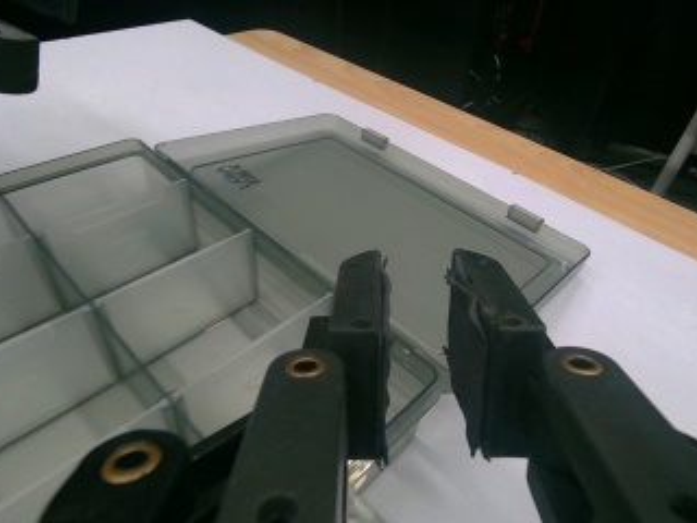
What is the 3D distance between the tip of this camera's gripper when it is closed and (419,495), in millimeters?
89

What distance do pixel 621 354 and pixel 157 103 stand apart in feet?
1.16

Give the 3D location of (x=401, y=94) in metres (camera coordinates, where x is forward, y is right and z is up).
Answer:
(0.465, 0.053, 0.165)

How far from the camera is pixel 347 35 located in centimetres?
145.1

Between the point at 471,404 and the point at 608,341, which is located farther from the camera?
the point at 608,341

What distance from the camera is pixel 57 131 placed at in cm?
32.5

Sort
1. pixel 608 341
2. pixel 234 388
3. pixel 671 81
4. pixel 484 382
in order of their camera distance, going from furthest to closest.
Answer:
pixel 671 81
pixel 608 341
pixel 234 388
pixel 484 382

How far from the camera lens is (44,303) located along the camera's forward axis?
0.658 feet

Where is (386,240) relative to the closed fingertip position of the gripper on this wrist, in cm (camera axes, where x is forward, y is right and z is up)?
(14.9, 0.6, 1.8)

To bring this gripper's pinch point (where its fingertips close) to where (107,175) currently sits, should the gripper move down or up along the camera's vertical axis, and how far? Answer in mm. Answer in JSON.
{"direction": "up", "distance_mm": 49}

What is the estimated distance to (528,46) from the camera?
5.797 ft

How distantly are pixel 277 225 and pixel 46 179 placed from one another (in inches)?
4.26

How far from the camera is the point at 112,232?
0.677ft

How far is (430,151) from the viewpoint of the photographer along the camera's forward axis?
0.34 meters

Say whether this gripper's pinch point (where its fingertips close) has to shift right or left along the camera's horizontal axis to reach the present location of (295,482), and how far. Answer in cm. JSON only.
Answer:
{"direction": "left", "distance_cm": 2.1}

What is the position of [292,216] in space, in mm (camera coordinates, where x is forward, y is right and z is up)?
(270, -31, 25)

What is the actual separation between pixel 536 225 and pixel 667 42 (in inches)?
65.97

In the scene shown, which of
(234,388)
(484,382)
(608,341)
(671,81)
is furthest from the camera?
(671,81)

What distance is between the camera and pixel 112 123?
0.34 metres

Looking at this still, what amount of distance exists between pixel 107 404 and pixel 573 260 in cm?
23.6

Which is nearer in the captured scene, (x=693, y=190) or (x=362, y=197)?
(x=362, y=197)

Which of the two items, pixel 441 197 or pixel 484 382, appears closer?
pixel 484 382

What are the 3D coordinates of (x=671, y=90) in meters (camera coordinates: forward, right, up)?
(1.545, 1.107, 0.586)

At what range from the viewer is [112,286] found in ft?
0.72

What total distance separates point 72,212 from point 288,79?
0.24 m

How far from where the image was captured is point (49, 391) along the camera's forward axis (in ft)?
0.54

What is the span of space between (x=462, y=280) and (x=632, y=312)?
0.621ft
